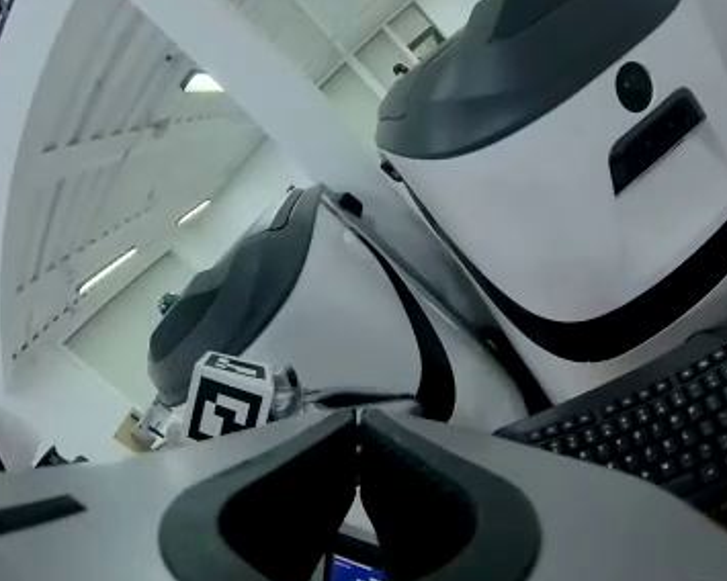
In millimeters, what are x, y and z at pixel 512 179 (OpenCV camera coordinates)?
(166, -122, 309)

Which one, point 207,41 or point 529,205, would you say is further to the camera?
point 207,41

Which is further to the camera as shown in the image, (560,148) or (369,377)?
(369,377)

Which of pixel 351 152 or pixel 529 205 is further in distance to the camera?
pixel 351 152

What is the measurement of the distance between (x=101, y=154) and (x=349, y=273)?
3.044 meters

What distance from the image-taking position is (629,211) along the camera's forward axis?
0.943 ft

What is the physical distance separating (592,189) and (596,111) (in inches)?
3.30

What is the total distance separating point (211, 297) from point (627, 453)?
21.88 inches

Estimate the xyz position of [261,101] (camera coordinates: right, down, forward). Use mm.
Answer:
(-362, -661, 944)

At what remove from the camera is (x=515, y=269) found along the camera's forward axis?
1.328ft

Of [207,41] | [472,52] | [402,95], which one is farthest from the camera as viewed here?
[207,41]

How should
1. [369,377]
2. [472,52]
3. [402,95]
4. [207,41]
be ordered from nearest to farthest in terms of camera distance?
1. [472,52]
2. [402,95]
3. [369,377]
4. [207,41]

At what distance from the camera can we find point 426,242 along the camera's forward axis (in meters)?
1.131

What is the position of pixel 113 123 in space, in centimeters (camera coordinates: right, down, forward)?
(-220.0, -142.1, 204.8)

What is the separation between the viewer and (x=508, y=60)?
0.801 feet

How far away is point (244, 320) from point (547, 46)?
0.513 meters

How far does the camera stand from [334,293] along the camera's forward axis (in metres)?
0.500

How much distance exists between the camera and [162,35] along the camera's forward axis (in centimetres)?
165.1

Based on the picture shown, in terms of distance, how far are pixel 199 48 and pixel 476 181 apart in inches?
45.00

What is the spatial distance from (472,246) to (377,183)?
0.710m

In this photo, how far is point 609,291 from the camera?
0.345 m

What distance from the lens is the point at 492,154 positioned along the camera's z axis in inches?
11.81

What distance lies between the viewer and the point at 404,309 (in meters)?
0.611
